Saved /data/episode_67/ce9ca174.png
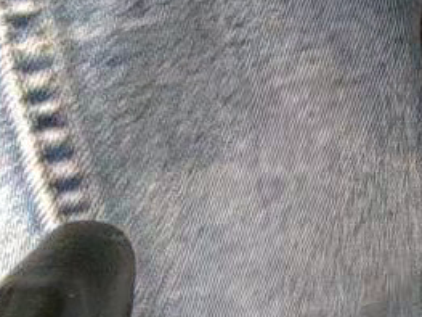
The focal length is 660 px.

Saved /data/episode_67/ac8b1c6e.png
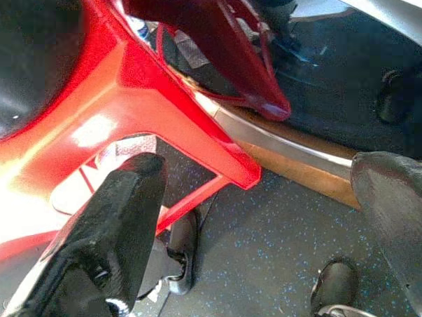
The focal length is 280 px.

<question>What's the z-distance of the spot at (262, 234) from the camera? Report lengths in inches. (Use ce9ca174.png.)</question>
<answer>About 6.4 inches</answer>
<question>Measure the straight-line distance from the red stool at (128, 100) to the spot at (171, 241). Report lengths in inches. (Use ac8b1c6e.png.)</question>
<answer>About 17.4 inches</answer>
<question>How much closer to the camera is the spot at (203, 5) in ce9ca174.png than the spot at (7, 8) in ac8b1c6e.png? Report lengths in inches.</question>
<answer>2.2 inches</answer>
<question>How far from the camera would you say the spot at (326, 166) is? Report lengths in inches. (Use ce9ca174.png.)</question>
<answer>About 6.4 inches</answer>
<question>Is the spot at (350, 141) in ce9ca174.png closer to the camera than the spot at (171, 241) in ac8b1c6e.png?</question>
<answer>Yes</answer>
